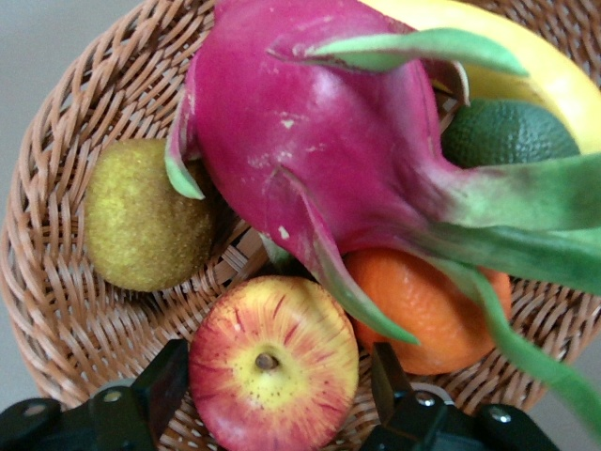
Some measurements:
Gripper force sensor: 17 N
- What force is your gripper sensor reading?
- The gripper force sensor is reading 17 N.
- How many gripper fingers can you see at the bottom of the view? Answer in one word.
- Two
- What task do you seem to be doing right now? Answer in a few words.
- Reaching for the apple
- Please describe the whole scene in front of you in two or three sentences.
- A woven wicker basket on a plain grey surface holds a mix of fruit. A large pink dragon fruit with green tips lies across the others, with a brown kiwi, a red and yellow apple, an orange citrus fruit, a dark green fruit and something yellow around it. Black gripper fingers reach in from the bottom edge, on either side of the apple.
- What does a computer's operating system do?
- It manages the computer's hardware and lets other programs run on it.
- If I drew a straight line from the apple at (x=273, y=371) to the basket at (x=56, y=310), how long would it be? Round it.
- 4 in
